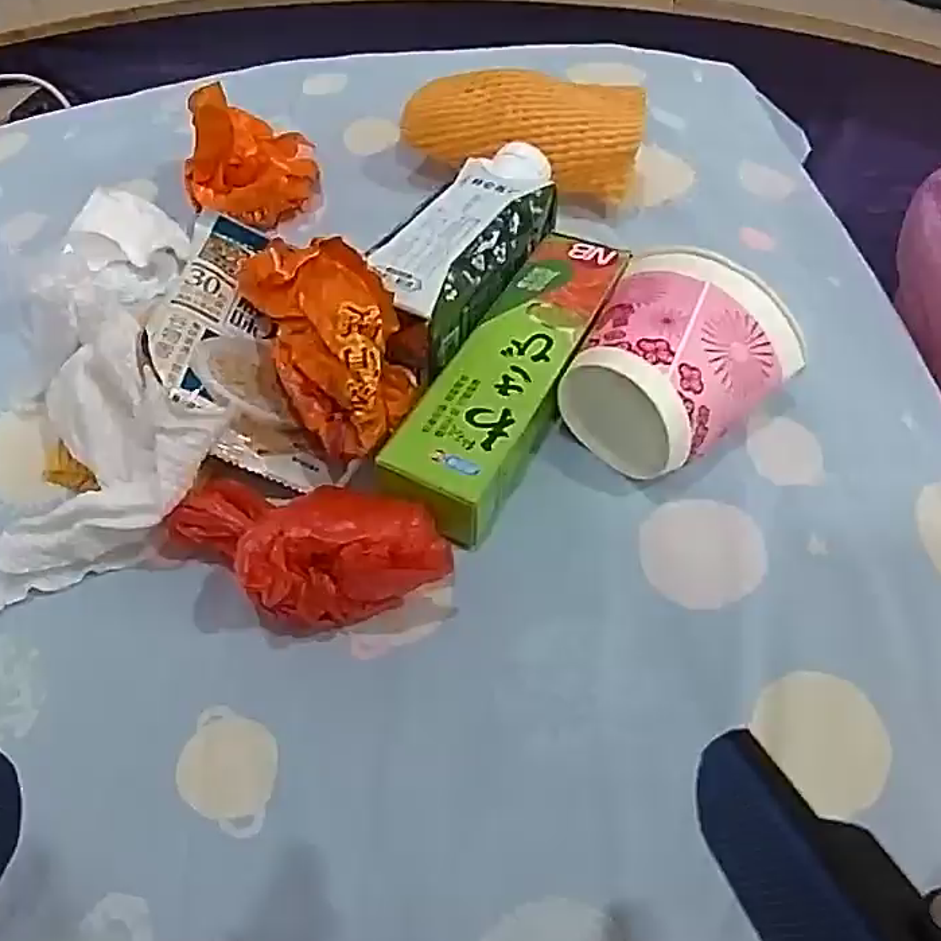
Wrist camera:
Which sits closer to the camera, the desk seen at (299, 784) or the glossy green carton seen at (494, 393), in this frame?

the desk

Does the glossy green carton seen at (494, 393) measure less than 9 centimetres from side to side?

yes

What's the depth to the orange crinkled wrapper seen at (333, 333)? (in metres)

0.287 metres

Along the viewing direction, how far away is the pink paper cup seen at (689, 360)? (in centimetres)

26.6 centimetres

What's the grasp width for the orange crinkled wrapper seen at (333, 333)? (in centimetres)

5.0 centimetres

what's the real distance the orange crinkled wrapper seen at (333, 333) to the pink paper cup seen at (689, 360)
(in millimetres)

125 millimetres

